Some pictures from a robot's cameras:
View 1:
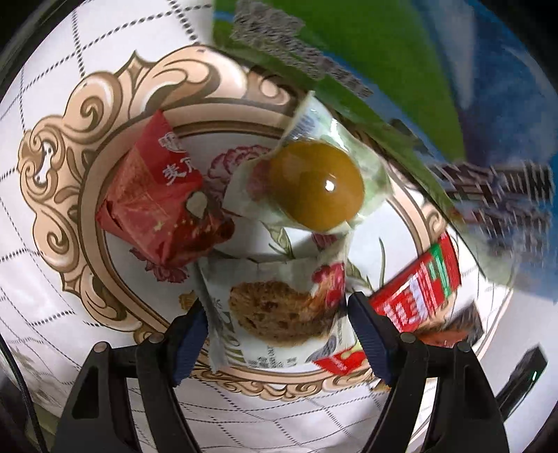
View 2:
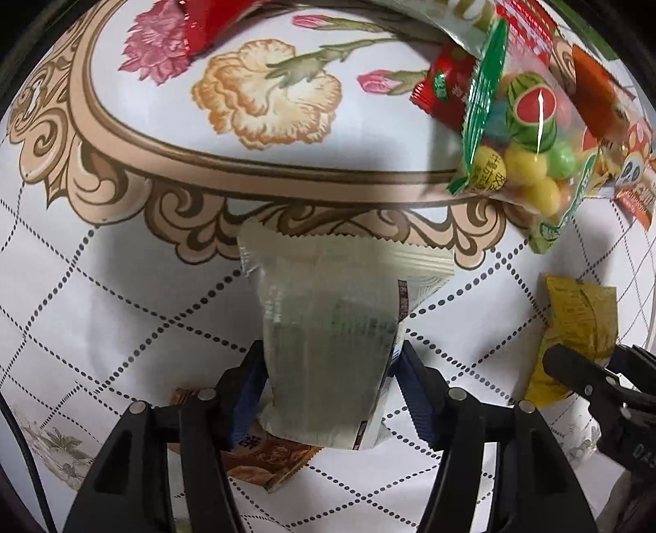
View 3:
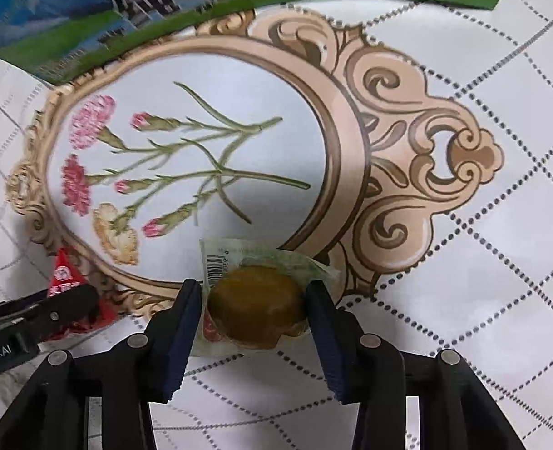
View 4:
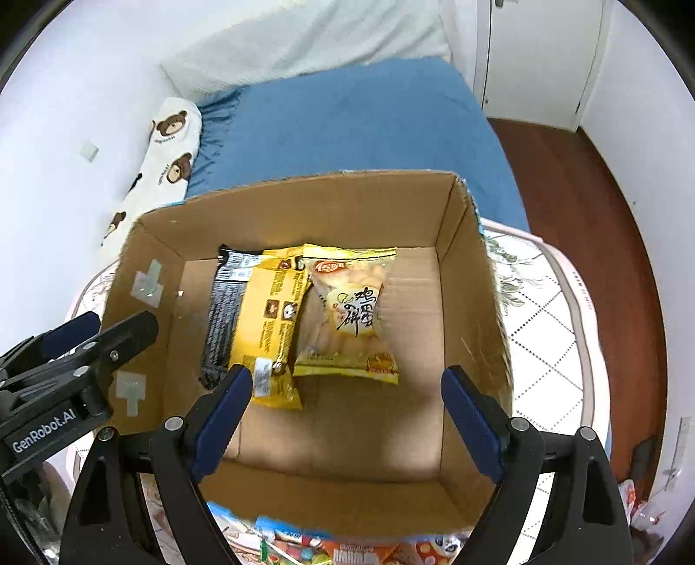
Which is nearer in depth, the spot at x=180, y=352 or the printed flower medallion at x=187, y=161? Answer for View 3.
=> the spot at x=180, y=352
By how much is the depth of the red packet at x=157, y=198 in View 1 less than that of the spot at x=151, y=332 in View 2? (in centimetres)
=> 3.3 centimetres
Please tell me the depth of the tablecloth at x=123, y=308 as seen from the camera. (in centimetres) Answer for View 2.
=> 9.9 centimetres
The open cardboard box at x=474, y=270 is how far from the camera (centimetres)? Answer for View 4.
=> 17.2 centimetres
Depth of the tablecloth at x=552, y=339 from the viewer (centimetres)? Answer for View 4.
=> 21.3 centimetres
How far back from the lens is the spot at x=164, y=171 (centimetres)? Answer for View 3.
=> 14.7 centimetres
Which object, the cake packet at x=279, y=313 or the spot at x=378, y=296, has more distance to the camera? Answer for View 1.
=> the spot at x=378, y=296
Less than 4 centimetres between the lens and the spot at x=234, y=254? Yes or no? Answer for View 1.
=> no
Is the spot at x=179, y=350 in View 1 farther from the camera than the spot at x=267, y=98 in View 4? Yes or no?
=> no
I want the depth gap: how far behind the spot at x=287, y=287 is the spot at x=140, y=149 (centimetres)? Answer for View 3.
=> 3.6 centimetres
